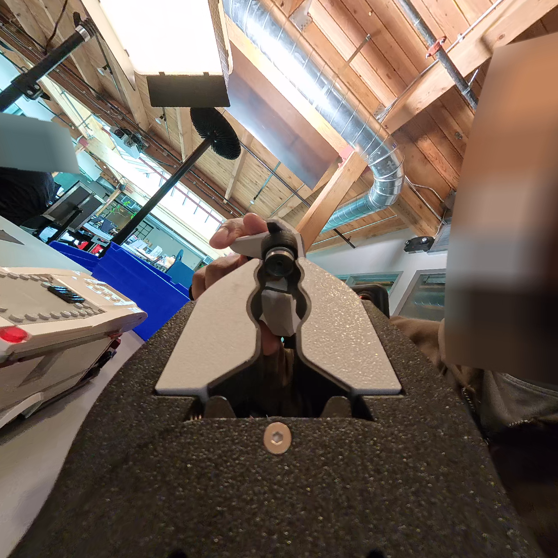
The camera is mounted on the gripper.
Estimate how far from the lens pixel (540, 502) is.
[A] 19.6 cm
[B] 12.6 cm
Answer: [A]
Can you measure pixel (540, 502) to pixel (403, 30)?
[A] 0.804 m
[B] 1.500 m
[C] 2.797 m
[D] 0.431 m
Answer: [C]
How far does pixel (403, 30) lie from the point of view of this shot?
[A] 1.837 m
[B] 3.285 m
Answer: [A]
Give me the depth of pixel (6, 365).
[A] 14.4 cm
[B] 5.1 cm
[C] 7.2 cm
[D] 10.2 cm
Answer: [D]
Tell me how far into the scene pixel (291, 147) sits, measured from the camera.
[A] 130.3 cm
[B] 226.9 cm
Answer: [B]
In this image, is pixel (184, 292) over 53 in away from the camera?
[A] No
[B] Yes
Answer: [A]
